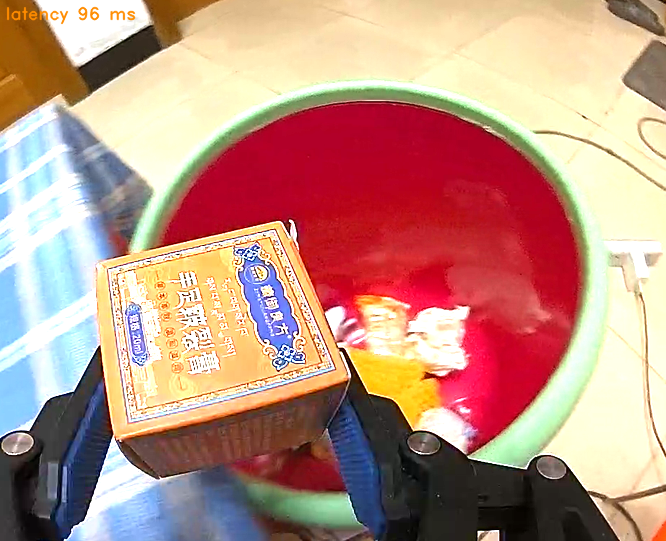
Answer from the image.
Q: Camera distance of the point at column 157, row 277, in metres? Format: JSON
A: {"answer_m": 0.090}
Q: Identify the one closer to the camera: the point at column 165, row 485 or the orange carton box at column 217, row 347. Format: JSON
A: {"answer": "orange carton box at column 217, row 347"}
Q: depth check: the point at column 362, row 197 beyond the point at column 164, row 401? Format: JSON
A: {"answer": true}
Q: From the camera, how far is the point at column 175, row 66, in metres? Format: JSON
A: {"answer_m": 1.428}
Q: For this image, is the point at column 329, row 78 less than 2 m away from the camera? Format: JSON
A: {"answer": true}
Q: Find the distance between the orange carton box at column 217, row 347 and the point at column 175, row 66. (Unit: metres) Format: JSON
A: {"answer_m": 1.631}
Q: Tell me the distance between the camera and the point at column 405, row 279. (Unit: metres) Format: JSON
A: {"answer_m": 0.409}
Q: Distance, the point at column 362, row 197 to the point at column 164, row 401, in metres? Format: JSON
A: {"answer_m": 0.266}
